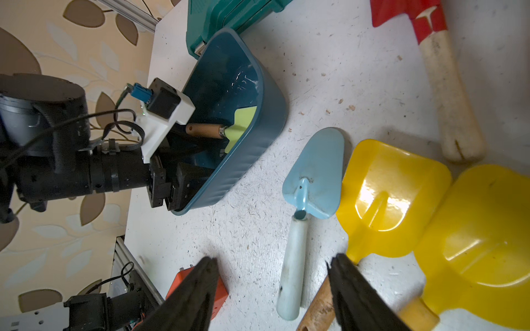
the pale-blue plastic trowel lateral side vs the fingertips: right
the yellow plastic scoop at (472,252) ahead of fingertips along the approach axis: 2.4 centimeters
the pale-blue plastic trowel forward separation from the fingertips along the approach axis: 9.6 centimeters
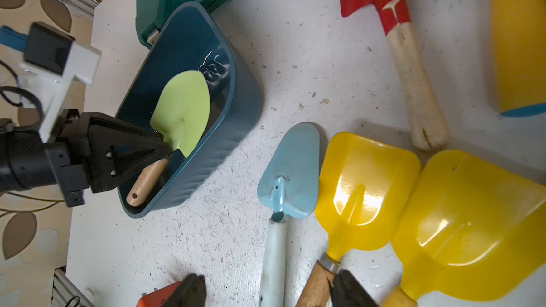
the pale-blue plastic trowel lateral side vs the fingertips: right
the yellow plastic scoop at (475,236) ahead of fingertips along the approach axis: 4.1 centimeters
the pale-blue plastic trowel forward separation from the fingertips along the approach axis: 10.6 centimeters
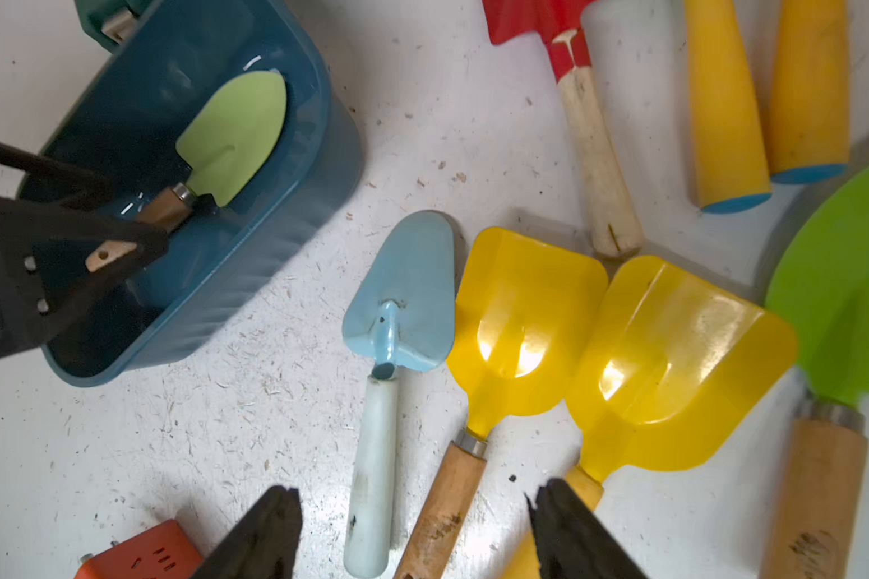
the yellow plastic scoop at (532,290) lateral side vs the fingertips: right
the yellow plastic scoop at (532,290) ahead of fingertips along the approach axis: 11.1 centimeters
the pale-blue plastic trowel forward separation from the fingertips along the approach axis: 11.8 centimeters
